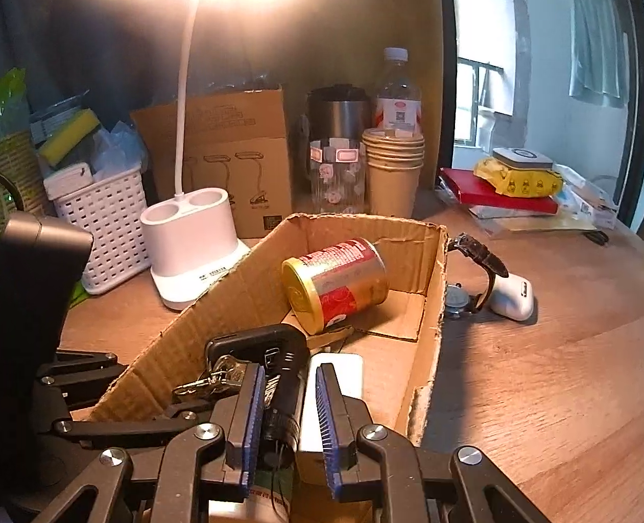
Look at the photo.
What distance is there between the small white case at pixel 514,291 and the point at 227,298 (cm)? Reply in plain English.
It comes to 23.6 cm.

Estimate the camera's range to the small white case at pixel 514,291. Use cm. Reply in plain English.
Around 24.2 cm.

Can you tell me which is farther away, the point at 118,142 or the point at 348,435? Reply in plain English.
The point at 118,142, I'd say.

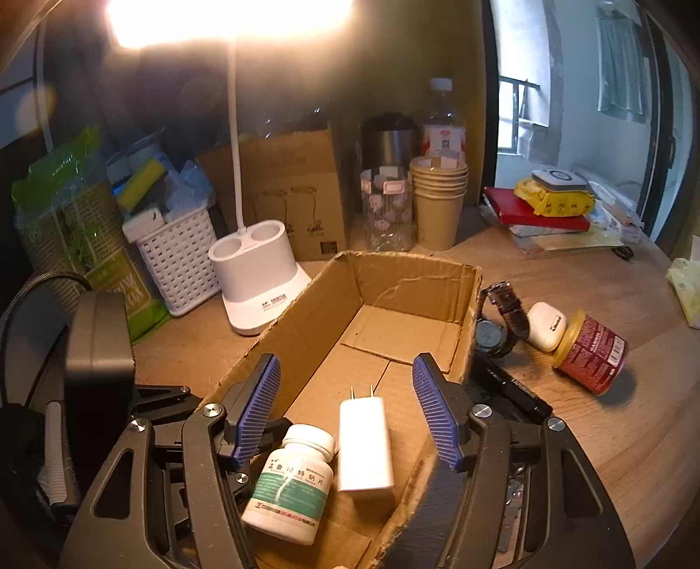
What distance is there between the pill bottle at pixel 290,481 and the point at 207,311 (cm)? Reply in plain English.
It comes to 24.5 cm.

Estimate the camera's range to the point at 128,362. Use cm. Reply in plain English.
Around 6.7 cm.

Can you tell me which is farther away, the point at 566,258 or the white charger at pixel 365,442? Reply in plain English.
The point at 566,258, I'd say.

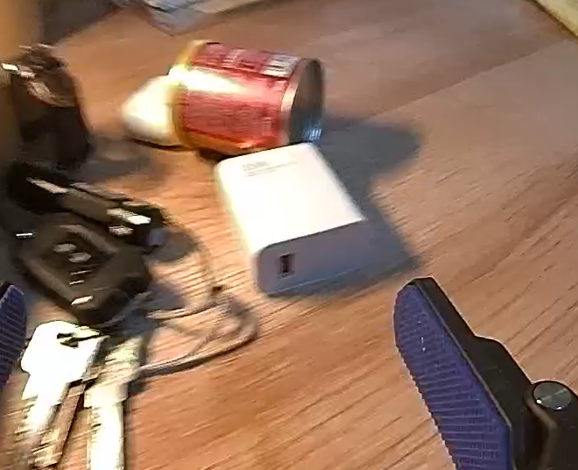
What distance is there between the black car key fob at pixel 78,267 and the point at 424,30 (cm)? Reply in plain English.
It comes to 31.9 cm.

Estimate the camera's range to the red can at pixel 249,103. Use cm. Reply in plain English.
Around 23.4 cm.

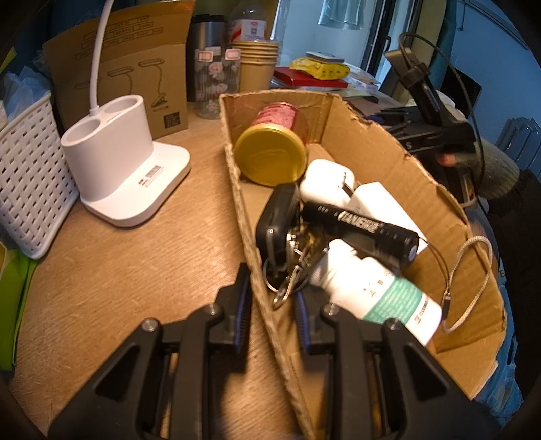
What distance is there between the white bottle at pixel 375,291 and the black flashlight at pixel 362,226 (cm)? Reply in plain English.
It comes to 3.5 cm.

Estimate the camera's range to the gold-lidded can at pixel 274,148. Use cm. Reply in plain English.
Around 14.7 cm.

